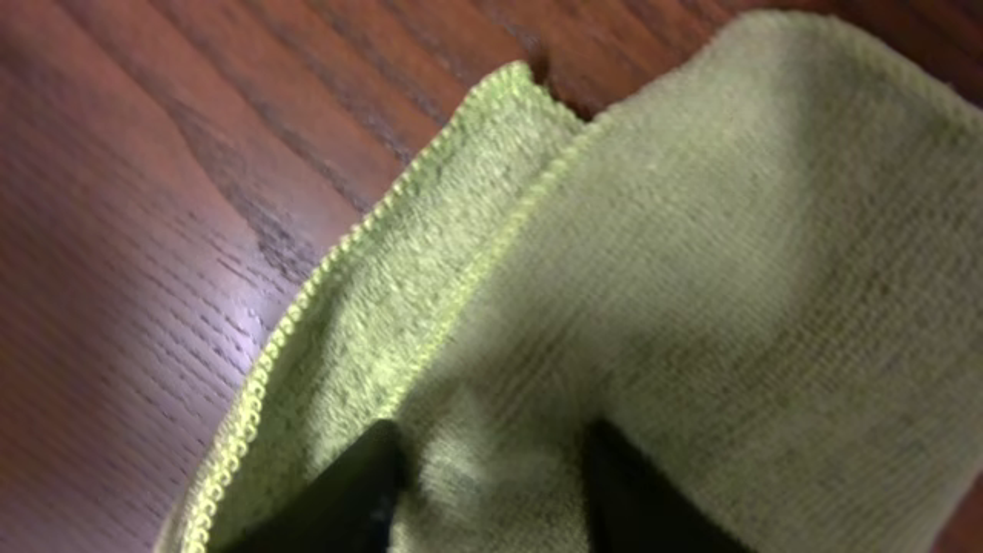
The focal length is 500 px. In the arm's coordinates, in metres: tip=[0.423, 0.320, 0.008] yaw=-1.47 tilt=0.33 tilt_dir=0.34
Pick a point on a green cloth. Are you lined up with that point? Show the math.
Green cloth: pixel (684, 268)
Spot straight below the gripper: (486, 457)
Offset right in the picture ≈ 0.035 m
Offset up in the picture ≈ 0.037 m
Picture right, in the arm's axes = (cos(yaw), sin(yaw)) = (cos(-1.47), sin(-1.47)) = (0.101, -0.995)
Picture up, in the arm's axes = (-sin(yaw), cos(yaw)) = (0.995, 0.101)
Move = offset right · picture right + offset up · picture up = 0.035 · (0.101, -0.995) + 0.037 · (0.995, 0.101) = (0.040, -0.031) m
Goal = tip + move = (0.423, 0.320) + (0.040, -0.031) = (0.463, 0.289) m
Length of the move = √(0.040² + (-0.031)²) = 0.051 m
Lined up (within 0.02 m)? 0.051 ≥ 0.02, so no
